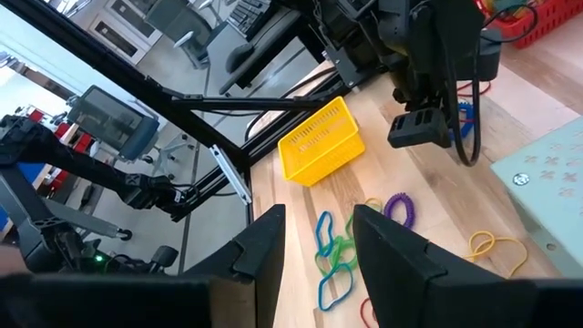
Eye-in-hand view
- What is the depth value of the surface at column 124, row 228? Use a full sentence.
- The distance from the camera to the surface at column 124, row 228 is 3.366 metres.
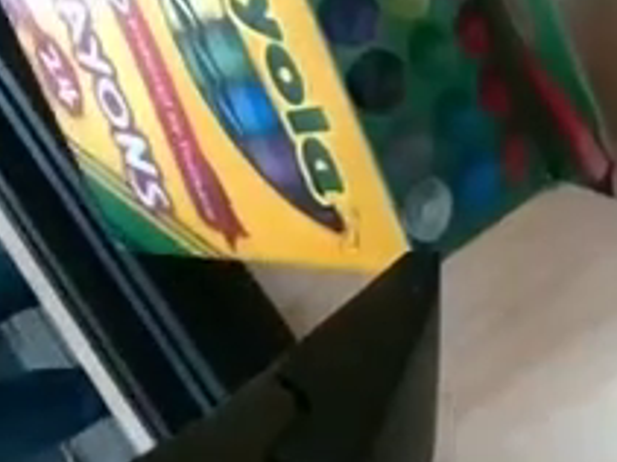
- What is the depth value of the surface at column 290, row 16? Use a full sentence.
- The distance from the camera to the surface at column 290, row 16 is 0.104 metres.
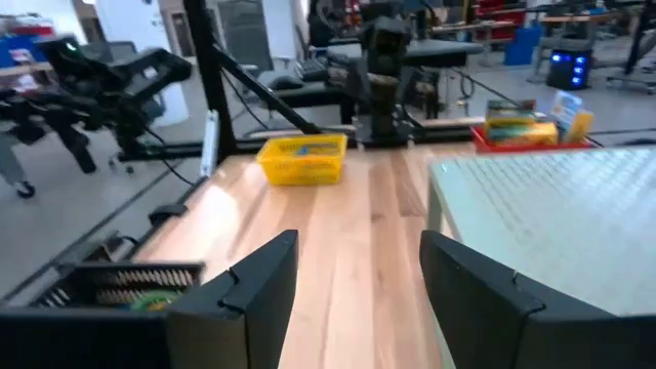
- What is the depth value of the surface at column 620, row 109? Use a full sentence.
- The distance from the camera to the surface at column 620, row 109 is 3.467 metres.
